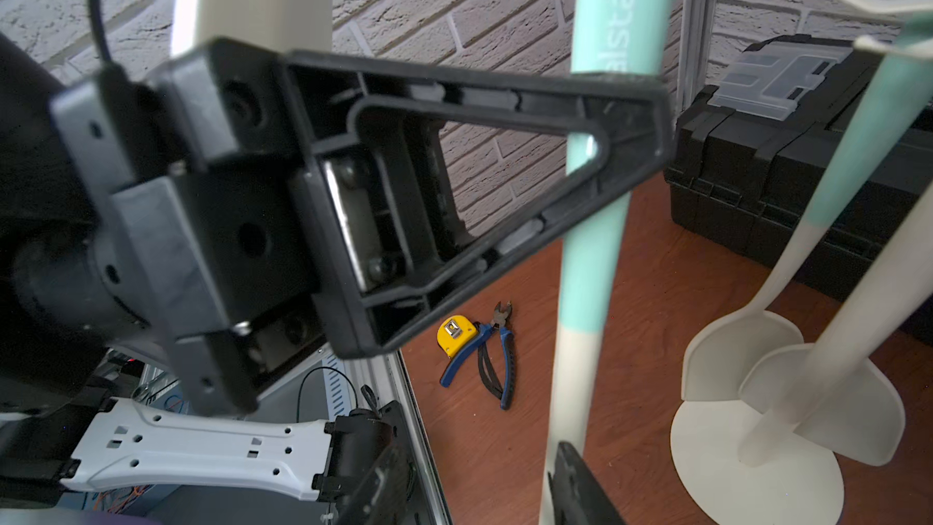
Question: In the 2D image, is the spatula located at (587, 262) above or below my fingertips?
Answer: above

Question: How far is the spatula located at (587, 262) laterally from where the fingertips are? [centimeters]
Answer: right: 2.4 cm

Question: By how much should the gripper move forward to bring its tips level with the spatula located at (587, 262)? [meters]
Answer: approximately 0.010 m

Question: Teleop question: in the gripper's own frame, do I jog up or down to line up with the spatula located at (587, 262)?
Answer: up

